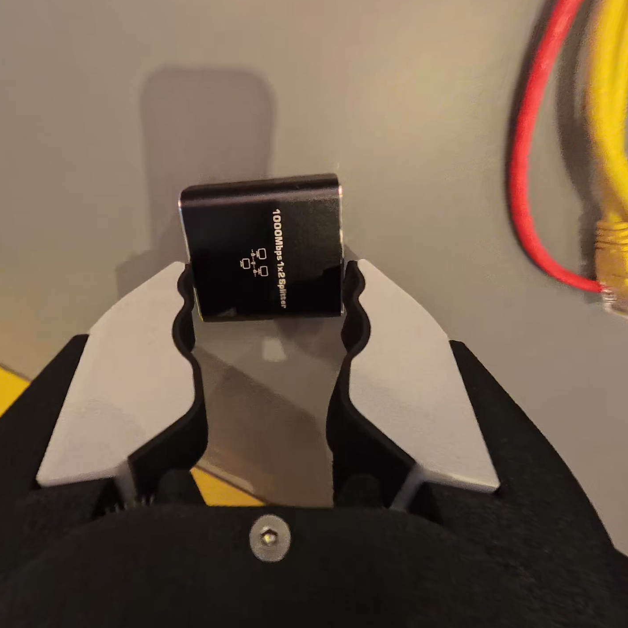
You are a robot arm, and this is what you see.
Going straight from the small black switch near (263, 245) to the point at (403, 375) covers 67 millimetres.
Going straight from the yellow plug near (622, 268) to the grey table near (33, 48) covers 222 millimetres.
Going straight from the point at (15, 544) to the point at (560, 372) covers 201 millimetres.
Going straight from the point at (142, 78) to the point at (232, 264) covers 74 millimetres.
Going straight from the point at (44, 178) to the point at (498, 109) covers 174 millimetres.
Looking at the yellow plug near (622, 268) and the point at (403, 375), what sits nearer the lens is the point at (403, 375).
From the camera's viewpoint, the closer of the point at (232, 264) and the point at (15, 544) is the point at (15, 544).
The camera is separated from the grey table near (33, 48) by 109 millimetres.
